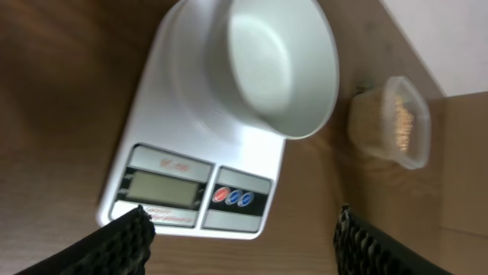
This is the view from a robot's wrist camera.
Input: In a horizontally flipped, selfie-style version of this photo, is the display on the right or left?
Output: right
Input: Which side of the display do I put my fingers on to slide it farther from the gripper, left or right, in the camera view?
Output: right
